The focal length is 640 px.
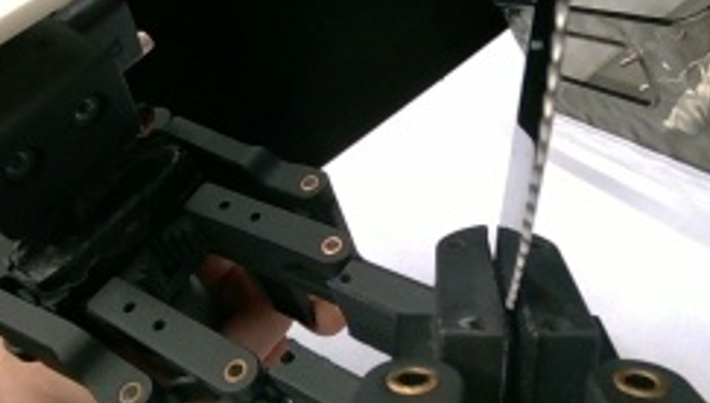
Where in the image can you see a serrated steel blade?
(541, 97)

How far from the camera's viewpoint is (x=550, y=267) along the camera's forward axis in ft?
0.293

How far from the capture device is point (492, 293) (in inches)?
3.27

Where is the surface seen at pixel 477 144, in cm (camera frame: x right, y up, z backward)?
(7.8, 3.5, -39.3)

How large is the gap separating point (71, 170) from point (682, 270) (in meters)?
0.204

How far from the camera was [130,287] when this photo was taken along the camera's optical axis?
157 mm

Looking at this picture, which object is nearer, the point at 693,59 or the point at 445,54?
the point at 693,59

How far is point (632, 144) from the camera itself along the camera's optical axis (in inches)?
11.85

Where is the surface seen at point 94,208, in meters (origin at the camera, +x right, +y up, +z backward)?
(-0.065, -0.002, -0.169)

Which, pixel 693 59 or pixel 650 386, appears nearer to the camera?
pixel 650 386

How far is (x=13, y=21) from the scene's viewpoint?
138mm

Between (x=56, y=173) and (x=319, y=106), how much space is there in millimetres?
909

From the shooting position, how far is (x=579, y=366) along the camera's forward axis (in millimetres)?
72

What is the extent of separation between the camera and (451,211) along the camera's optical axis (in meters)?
0.353

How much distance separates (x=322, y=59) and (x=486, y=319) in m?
0.990

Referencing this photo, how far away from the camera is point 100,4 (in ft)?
0.522

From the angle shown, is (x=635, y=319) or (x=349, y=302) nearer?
(x=349, y=302)

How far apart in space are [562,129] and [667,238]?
0.120 metres
